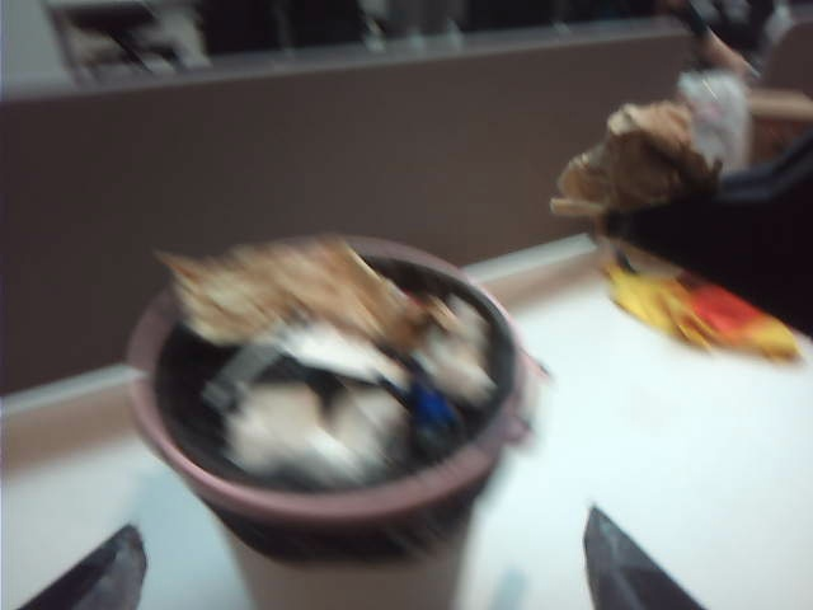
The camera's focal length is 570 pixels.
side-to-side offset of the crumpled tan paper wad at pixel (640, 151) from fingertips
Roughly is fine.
Right by 9 centimetres.
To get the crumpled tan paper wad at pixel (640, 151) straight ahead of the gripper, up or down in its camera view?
Up.
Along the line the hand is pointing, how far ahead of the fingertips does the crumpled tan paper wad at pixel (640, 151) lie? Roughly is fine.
14 centimetres.
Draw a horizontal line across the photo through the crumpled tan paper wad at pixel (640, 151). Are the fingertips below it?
Yes.
